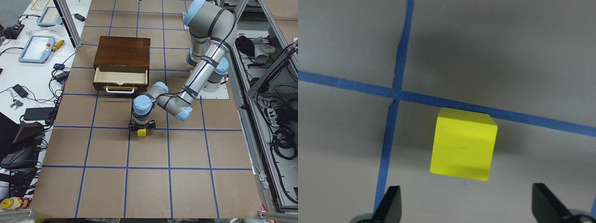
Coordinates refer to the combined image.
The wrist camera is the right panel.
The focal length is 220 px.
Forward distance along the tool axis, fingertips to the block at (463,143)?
0.8 centimeters

